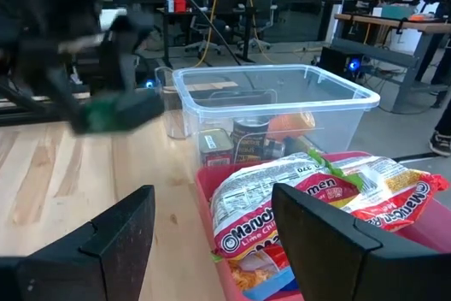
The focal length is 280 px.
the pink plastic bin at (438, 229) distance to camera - 12.6 in
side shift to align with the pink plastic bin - 10.7 in to the right
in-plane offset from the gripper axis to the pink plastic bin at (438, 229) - 10.7 in to the right, then 5.4 in down
